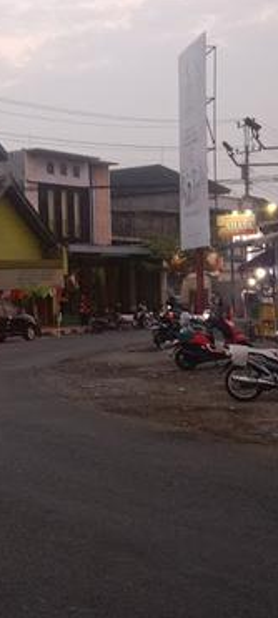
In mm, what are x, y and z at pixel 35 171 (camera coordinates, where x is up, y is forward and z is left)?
(7114, 60242, 5353)

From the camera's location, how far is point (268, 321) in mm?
34986

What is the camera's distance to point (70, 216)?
6234 cm

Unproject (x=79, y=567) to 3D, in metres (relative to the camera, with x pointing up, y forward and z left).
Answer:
(-1.58, 7.06, 0.37)

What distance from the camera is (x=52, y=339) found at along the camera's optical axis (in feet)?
145

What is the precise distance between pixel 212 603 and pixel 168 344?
24.2 metres

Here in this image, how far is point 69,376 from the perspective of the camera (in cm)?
2448

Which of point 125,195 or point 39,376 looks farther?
point 125,195

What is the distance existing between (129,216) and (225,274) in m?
11.6

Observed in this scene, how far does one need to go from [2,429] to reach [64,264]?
1619 inches

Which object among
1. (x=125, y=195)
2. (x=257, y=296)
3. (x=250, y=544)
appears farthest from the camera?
(x=125, y=195)

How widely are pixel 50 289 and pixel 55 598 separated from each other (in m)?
48.6

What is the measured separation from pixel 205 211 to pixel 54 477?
19738 millimetres

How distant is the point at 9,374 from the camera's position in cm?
2459

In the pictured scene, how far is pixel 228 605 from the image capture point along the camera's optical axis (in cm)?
625

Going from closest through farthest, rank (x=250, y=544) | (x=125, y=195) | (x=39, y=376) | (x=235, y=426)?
(x=250, y=544) < (x=235, y=426) < (x=39, y=376) < (x=125, y=195)

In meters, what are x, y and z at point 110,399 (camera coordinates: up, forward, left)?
(-1.50, 19.19, 0.47)

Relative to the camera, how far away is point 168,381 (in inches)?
893

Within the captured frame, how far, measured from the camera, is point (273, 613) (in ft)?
20.0

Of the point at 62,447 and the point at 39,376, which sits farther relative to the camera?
the point at 39,376

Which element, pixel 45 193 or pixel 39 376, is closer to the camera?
pixel 39 376

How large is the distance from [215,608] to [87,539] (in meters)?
1.86

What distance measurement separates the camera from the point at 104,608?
6163 millimetres
